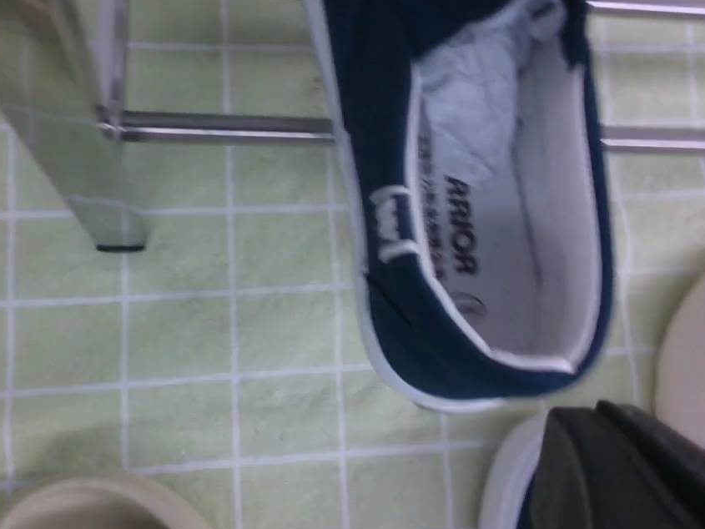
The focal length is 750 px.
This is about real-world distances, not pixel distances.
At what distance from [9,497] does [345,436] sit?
147 mm

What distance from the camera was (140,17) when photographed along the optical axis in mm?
353

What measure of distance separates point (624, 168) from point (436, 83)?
165 mm

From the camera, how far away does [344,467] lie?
34.1 centimetres

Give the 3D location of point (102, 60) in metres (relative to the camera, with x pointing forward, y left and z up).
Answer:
(0.263, 0.088, 0.072)

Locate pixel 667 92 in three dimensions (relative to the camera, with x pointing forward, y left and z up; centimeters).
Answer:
(40.2, -16.1, 8.8)

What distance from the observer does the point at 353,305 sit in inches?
13.86

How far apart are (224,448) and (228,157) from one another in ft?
0.439

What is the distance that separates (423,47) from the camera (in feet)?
0.775

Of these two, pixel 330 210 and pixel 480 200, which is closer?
pixel 480 200

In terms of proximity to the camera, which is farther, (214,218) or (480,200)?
(214,218)

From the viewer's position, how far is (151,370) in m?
0.328

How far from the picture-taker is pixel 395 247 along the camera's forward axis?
219 mm

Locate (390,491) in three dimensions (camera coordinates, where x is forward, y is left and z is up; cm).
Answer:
(34.4, -1.7, -10.4)

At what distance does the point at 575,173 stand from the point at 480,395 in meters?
0.073

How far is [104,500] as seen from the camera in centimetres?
29.9

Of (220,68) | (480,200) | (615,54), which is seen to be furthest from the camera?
(615,54)

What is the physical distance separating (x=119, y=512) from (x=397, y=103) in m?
0.199

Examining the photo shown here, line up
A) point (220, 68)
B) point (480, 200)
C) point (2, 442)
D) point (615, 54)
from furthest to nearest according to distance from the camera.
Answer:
point (615, 54)
point (220, 68)
point (2, 442)
point (480, 200)

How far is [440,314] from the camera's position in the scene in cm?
20.9

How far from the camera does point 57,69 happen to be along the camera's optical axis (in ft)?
0.474

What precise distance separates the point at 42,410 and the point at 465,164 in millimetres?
205
